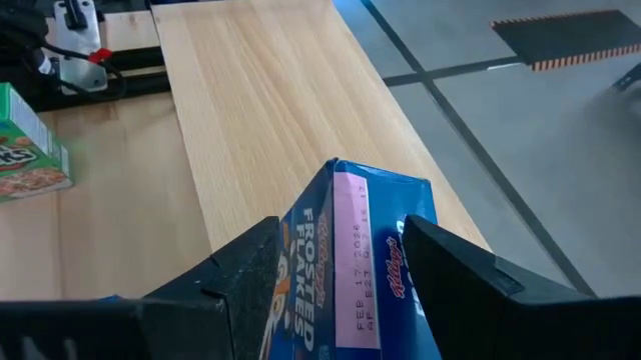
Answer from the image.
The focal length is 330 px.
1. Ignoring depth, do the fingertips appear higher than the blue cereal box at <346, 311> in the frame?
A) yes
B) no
A)
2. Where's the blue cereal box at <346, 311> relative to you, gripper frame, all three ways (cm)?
0.3 cm left, 1.2 cm down, 2.4 cm back
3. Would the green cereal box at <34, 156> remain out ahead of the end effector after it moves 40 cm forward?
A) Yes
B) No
B)
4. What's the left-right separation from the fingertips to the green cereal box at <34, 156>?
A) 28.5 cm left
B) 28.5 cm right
A)
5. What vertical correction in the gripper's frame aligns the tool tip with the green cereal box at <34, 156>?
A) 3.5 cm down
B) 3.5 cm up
A)
